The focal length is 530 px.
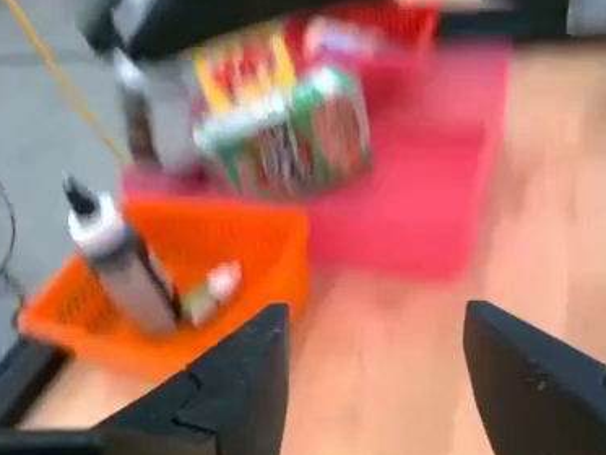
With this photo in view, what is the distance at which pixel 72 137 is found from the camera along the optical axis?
2556mm

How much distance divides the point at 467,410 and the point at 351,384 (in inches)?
2.50

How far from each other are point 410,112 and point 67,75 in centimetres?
311.7

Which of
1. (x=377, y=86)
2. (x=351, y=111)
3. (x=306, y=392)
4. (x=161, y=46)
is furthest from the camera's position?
(x=377, y=86)

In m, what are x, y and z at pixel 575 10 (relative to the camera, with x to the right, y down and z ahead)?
(0.254, -0.201, 0.474)

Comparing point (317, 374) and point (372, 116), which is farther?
point (372, 116)

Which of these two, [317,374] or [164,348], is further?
[164,348]

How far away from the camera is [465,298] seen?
1.027ft

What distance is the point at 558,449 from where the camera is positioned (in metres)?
0.070

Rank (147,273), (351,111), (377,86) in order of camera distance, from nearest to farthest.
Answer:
(147,273), (351,111), (377,86)

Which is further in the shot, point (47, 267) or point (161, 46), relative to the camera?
point (47, 267)

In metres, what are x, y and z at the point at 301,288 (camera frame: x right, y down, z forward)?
(-0.001, 0.037, 0.325)

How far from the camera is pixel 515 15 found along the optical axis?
0.498 metres

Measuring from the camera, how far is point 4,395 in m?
0.331

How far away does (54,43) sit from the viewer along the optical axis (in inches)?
140.95

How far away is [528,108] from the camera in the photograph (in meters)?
0.431

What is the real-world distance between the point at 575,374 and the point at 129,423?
2.30 inches

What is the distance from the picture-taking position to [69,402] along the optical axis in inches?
13.26

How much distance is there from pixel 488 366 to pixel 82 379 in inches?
12.57

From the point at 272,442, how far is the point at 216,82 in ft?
1.227

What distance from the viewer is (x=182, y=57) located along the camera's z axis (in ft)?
0.483

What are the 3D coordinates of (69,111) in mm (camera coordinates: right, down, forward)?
(-1217, -606, 2789)

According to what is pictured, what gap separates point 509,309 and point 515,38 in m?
0.318
